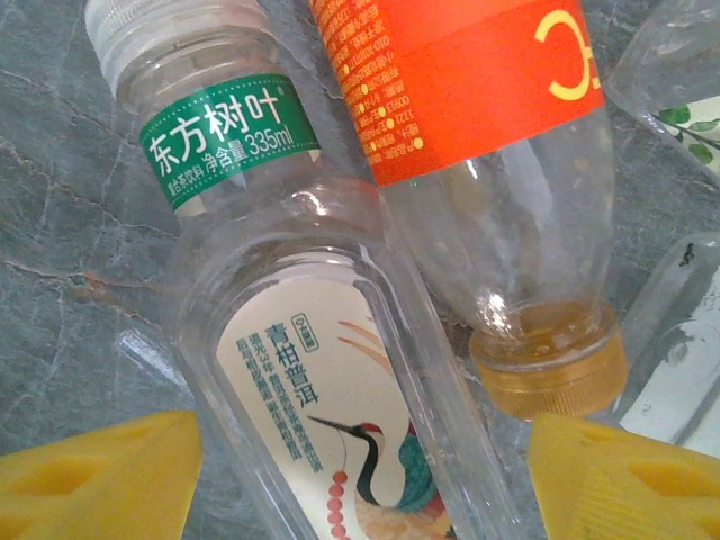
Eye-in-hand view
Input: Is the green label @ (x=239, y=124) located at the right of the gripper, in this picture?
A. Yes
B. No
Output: B
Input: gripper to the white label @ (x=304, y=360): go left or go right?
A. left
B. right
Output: A
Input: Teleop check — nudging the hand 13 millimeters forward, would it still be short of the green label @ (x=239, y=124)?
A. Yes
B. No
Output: A
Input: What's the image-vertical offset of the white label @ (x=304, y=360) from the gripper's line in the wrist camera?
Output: Up by 17 millimeters
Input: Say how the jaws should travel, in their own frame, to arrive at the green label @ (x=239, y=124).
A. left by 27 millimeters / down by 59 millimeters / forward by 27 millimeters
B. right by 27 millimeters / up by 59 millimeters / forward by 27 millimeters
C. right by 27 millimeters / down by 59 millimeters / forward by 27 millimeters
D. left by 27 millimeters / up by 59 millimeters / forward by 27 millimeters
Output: D
